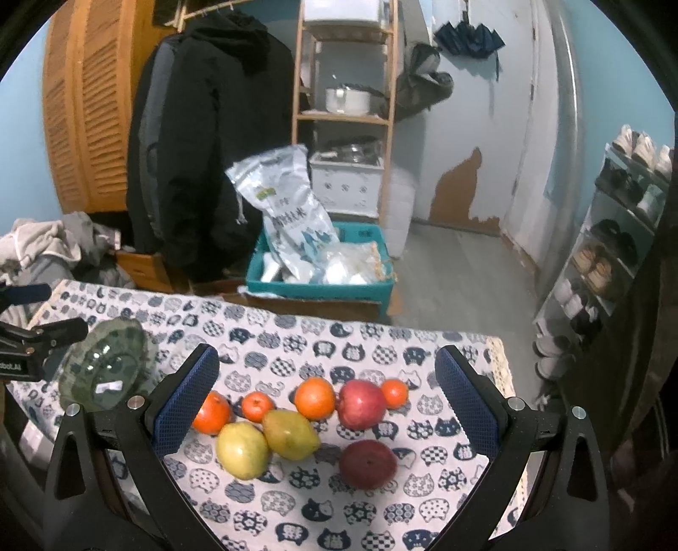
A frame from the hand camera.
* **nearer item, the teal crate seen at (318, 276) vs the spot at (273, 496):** The spot at (273, 496).
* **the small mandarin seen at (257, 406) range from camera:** 32 cm.
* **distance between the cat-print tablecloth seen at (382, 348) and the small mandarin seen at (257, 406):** 23 cm.
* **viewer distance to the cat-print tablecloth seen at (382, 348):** 43 cm.
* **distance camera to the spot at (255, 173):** 59 cm.
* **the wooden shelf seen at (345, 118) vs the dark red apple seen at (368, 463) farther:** The wooden shelf.
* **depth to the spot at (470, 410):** 7 cm.
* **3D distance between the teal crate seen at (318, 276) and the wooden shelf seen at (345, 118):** 48 cm.
